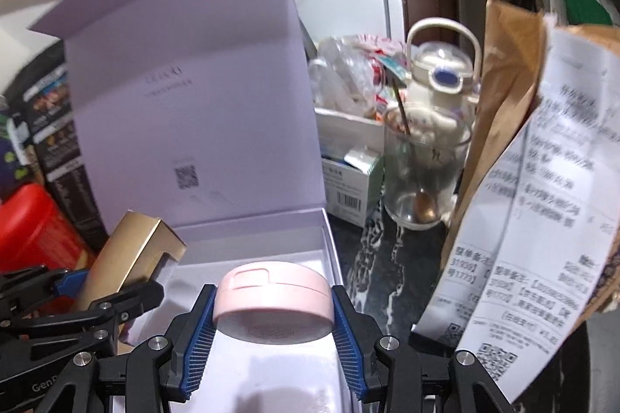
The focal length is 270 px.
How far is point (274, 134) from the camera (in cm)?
19.6
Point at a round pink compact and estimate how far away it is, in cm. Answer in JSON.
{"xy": [270, 302], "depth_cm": 8.7}
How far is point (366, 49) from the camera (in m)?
0.51
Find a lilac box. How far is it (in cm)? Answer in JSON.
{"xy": [188, 79], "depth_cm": 18.0}
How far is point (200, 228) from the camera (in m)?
0.23
